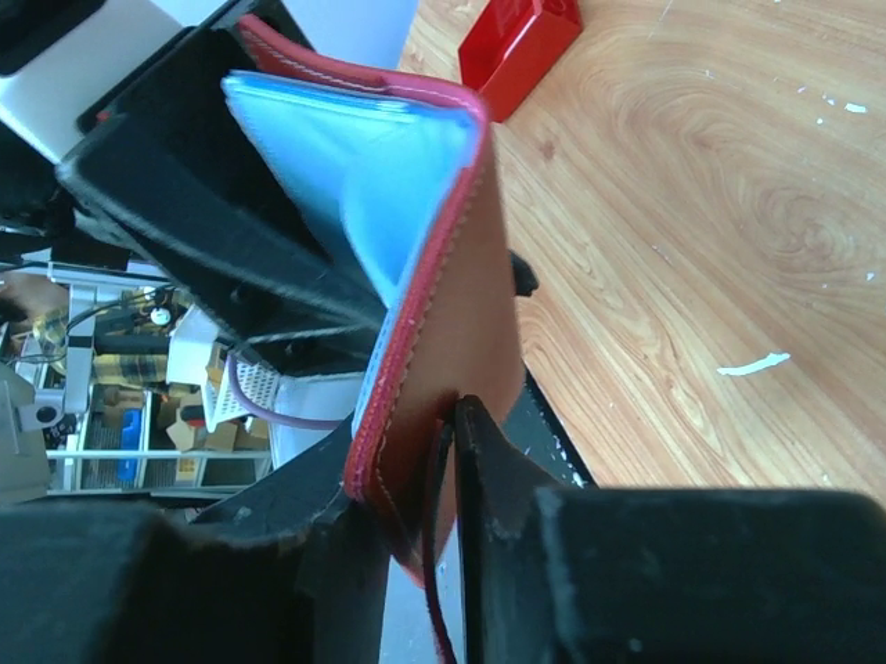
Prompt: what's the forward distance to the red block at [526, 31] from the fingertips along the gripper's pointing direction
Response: About 30.3 centimeters along the axis.

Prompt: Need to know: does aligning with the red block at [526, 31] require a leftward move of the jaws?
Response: No.

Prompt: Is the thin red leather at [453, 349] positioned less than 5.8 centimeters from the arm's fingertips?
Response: Yes.

